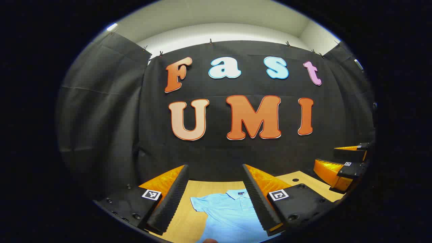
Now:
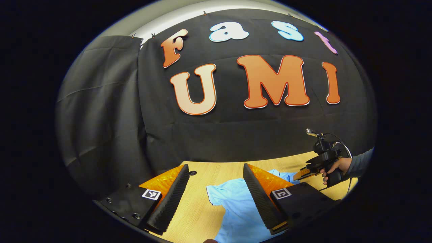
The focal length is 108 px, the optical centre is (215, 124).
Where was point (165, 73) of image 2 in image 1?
[165, 98]
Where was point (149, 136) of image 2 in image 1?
[141, 151]
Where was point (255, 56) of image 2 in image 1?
[241, 96]
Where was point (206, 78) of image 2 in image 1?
[199, 111]
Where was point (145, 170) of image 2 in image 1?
[134, 180]
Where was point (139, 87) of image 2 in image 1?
[140, 105]
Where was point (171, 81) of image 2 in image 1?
[169, 107]
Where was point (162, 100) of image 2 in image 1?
[159, 122]
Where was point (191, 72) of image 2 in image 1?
[188, 103]
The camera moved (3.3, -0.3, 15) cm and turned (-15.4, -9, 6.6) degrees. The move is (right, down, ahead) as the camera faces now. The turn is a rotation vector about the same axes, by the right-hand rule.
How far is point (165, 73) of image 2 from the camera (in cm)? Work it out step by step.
Match in image 1: (165, 98)
Lens distortion: too large to triangulate
Estimated depth ≈ 63.8 cm
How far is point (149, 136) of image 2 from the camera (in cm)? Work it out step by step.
Match in image 1: (141, 151)
Lens distortion: too large to triangulate
Estimated depth ≈ 70.7 cm
